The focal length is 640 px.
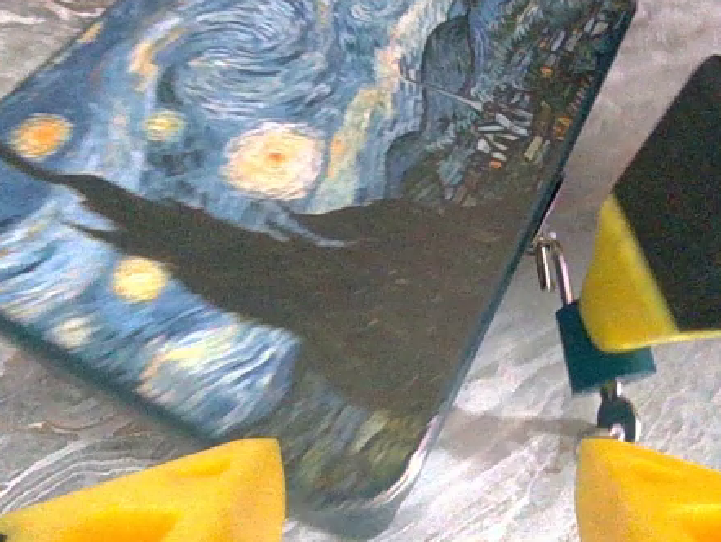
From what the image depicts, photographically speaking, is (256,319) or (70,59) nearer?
(256,319)

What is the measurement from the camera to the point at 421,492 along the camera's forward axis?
0.614 feet

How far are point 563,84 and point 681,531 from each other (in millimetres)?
125

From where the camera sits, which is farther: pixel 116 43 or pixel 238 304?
pixel 116 43

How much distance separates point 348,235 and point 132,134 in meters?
0.059

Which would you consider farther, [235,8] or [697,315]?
[235,8]

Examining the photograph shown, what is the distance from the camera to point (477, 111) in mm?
158

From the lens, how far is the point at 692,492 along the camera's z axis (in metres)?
0.071

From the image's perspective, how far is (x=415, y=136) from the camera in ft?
0.506

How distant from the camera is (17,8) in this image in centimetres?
27.8

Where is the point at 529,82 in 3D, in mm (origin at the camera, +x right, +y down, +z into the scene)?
(44, -49, 163)

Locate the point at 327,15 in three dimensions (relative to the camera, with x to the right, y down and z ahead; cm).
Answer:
(-0.9, -7.1, 17.4)

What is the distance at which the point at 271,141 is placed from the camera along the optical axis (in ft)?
0.504

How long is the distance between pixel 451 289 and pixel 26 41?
0.752 ft

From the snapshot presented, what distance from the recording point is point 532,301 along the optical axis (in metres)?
0.215

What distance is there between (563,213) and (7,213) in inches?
6.94

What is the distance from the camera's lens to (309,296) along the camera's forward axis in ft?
0.442

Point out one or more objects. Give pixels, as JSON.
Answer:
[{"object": "tiny blue padlock", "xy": [596, 351]}]
